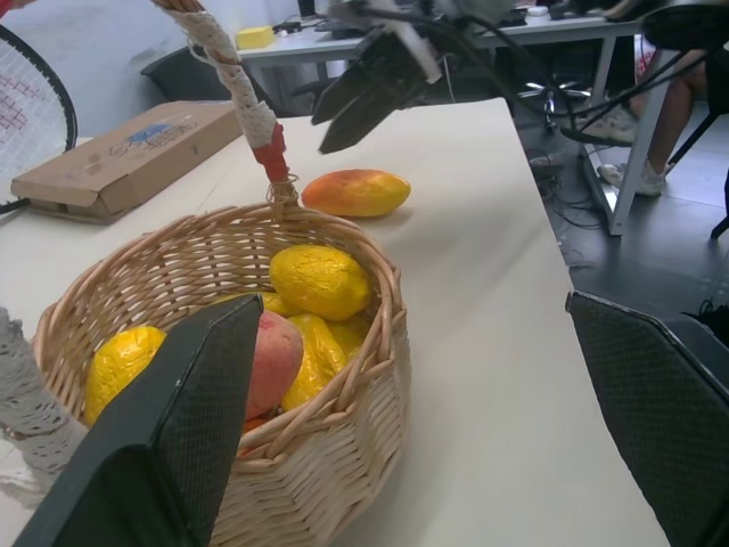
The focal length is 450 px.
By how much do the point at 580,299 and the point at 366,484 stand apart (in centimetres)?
16.2

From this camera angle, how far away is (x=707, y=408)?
6.3cm

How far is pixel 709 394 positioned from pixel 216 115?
77.9cm

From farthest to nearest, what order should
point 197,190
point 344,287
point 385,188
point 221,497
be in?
point 197,190, point 385,188, point 344,287, point 221,497

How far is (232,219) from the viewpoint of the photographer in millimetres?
315

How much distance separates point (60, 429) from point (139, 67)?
1.111 metres

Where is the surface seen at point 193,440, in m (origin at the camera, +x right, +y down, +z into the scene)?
(-0.024, 0.024, 0.064)

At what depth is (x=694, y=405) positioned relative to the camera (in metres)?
0.064

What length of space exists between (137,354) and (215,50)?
0.554 feet

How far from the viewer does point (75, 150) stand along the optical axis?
0.694 meters

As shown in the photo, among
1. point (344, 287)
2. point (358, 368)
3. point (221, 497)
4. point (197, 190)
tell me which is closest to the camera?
point (221, 497)

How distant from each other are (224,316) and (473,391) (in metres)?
0.241

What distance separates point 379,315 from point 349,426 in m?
0.051

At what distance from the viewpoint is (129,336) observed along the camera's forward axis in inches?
10.35

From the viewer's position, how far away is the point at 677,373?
0.219ft

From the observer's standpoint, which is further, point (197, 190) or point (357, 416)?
point (197, 190)

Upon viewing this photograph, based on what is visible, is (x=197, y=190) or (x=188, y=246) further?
(x=197, y=190)

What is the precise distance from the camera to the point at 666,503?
69 mm

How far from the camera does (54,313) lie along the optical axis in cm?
25.2

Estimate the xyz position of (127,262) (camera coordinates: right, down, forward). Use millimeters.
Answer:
(-156, -8, 296)

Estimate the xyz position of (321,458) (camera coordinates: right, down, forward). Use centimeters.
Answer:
(-1.7, 7.5, 18.4)

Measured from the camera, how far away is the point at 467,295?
36.7 cm

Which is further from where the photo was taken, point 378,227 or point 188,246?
point 378,227
